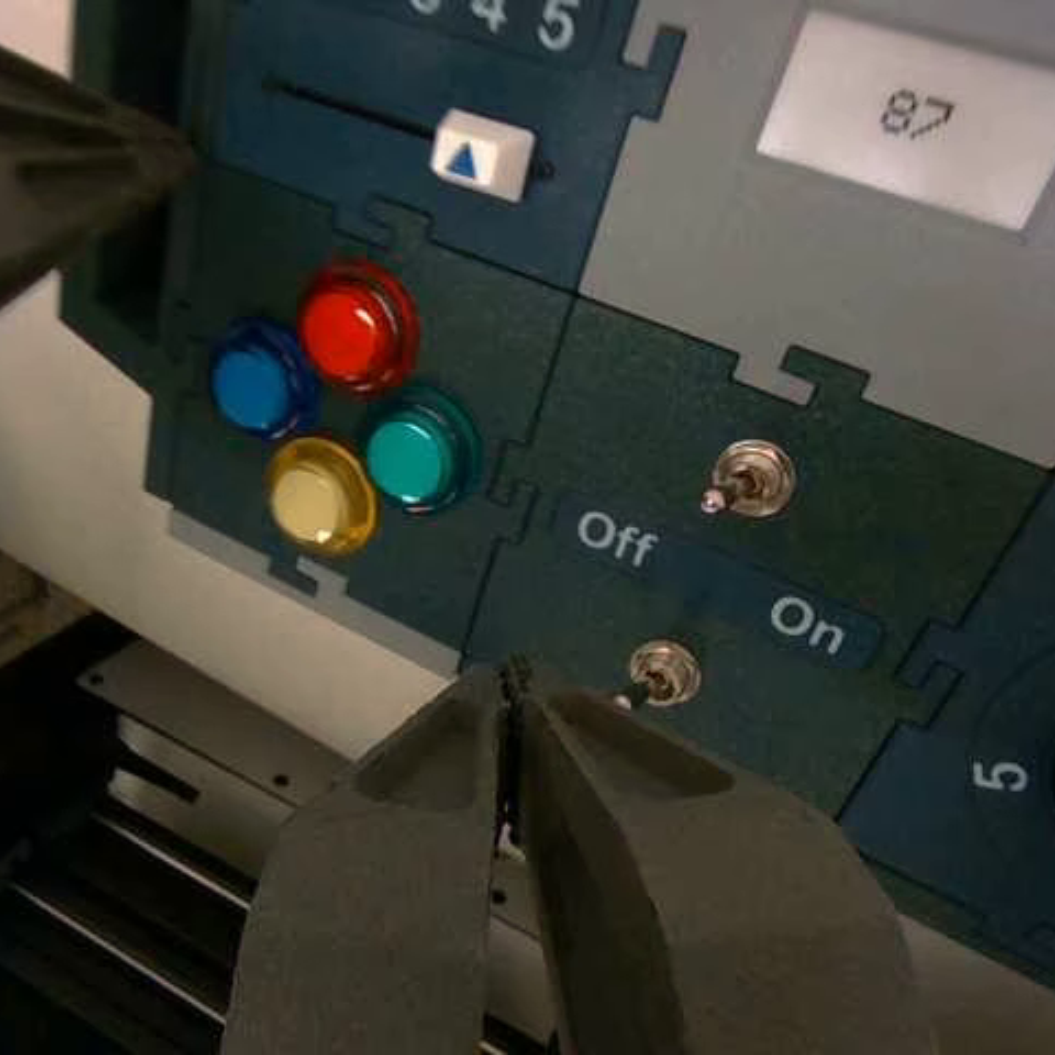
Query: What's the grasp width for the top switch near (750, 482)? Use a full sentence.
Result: A gripper closing on the top switch near (750, 482) needs an opening of about 0.017 m.
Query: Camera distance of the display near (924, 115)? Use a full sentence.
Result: From the look of it, the display near (924, 115) is 0.168 m from the camera.
